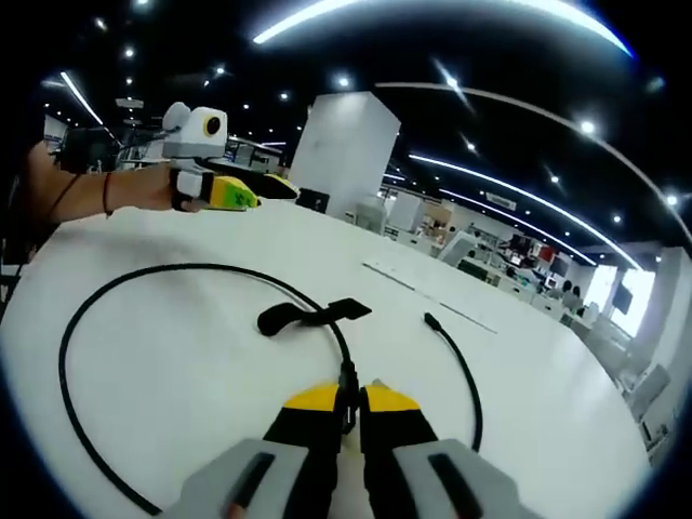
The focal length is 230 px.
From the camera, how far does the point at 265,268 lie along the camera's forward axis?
0.281 meters

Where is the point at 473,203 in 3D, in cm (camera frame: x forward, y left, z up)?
(525.1, -333.0, 192.7)

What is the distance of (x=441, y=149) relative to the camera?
3821 mm

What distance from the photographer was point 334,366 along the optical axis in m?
0.154

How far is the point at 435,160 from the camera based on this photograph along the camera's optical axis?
14.365 ft

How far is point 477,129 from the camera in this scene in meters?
2.576

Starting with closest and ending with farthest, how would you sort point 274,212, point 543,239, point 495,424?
1. point 495,424
2. point 274,212
3. point 543,239

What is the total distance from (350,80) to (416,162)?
9.496ft

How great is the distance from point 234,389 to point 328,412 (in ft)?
0.209

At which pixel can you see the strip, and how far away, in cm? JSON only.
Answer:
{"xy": [343, 310], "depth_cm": 24.0}

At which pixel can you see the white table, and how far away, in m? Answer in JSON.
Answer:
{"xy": [184, 369], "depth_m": 0.099}

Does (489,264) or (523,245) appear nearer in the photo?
(489,264)

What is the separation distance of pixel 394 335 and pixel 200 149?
296 mm

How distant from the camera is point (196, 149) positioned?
0.597 ft

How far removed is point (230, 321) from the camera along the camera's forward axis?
0.523 feet

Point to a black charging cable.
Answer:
(185, 266)

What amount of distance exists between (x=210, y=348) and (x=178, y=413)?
0.056 metres

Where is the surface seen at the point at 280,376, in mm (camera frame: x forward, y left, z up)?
(128, 43, -63)

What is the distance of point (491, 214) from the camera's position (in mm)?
5155

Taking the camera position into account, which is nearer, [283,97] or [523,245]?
[283,97]

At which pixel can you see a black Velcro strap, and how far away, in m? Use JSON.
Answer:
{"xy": [308, 317], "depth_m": 0.191}
